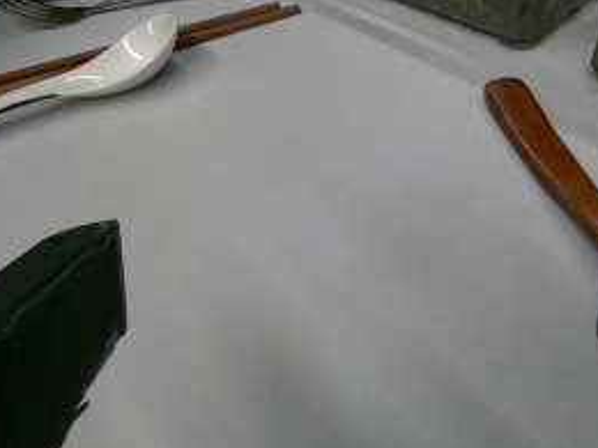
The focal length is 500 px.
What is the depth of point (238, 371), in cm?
14.5
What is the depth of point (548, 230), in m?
0.16
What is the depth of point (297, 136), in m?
0.20
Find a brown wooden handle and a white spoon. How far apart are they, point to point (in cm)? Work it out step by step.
Brown wooden handle: at (541, 148), depth ≈ 17.2 cm
White spoon: at (132, 58), depth ≈ 24.4 cm
Gap in the image plane ≈ 17.5 cm
Depth gap = 24.4 − 17.2 = 7.2 cm
Distance = √(gap in the image plane² + depth gap²) = √(17.5² + 7.2²) = 18.9 cm
